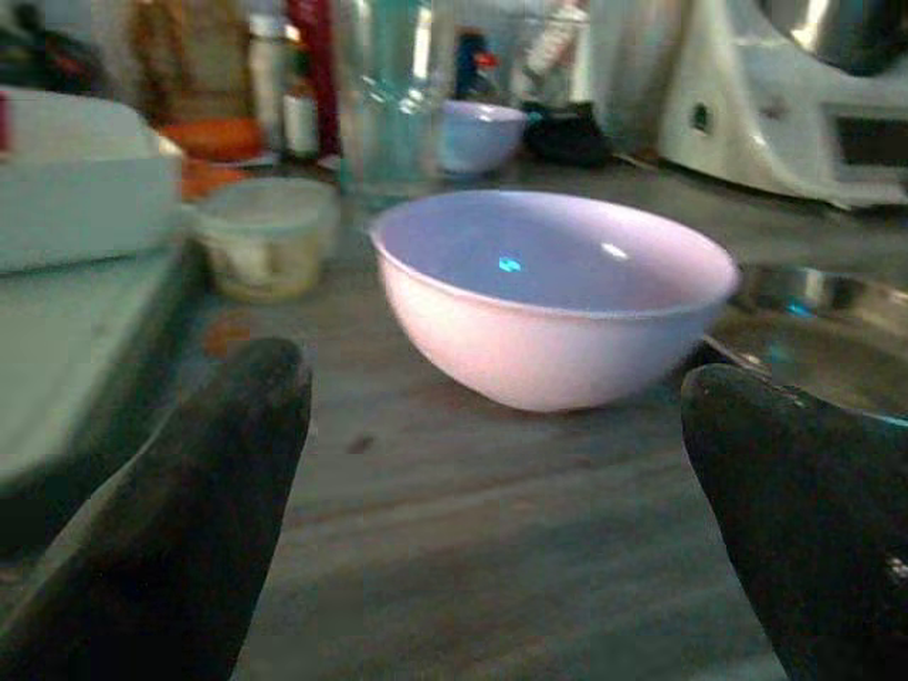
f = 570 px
Q: With the metal dish at (825, 332) as reference, answer right or left: where is the bowl at (484, 308) in the image?
A: left
Q: depth check: moving the bowl at (484, 308) to the metal dish at (825, 332), does it go closer to the camera or farther from it?
A: farther
Q: With the gripper camera view in mind, would the bowl at (484, 308) be wider than 27 cm?
A: no
